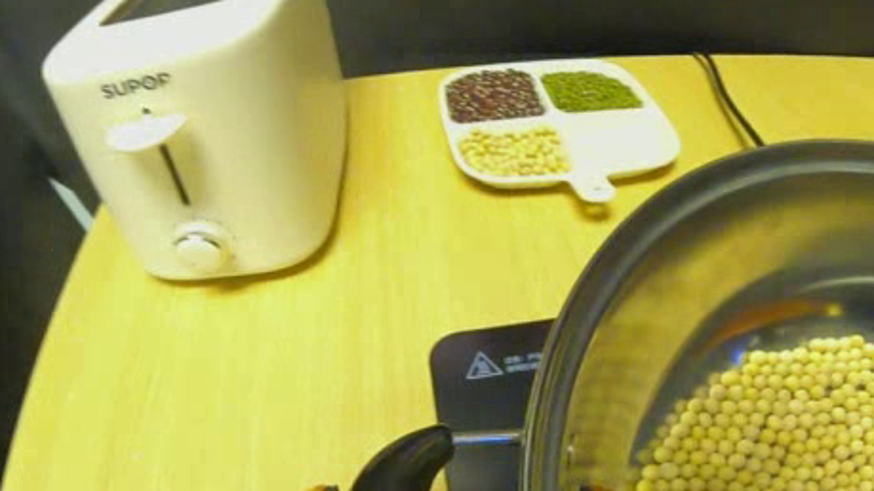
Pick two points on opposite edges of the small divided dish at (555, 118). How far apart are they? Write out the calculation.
True span ≈ 16.4 cm
Edges: (444, 131), (673, 131)
Span in pixels = 673 - 444 = 229 px
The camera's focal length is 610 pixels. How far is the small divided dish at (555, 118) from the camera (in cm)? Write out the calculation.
Distance from the camera = focal length × true span / span in pixels = 610 × 16.4 / 229 = 43.7 cm
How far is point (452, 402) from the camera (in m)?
0.231
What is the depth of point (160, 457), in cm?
25.7
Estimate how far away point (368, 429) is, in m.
0.268
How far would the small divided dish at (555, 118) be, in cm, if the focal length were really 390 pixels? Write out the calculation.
Distance from the camera = focal length × true span / span in pixels = 390 × 16.4 / 229 = 27.9 cm
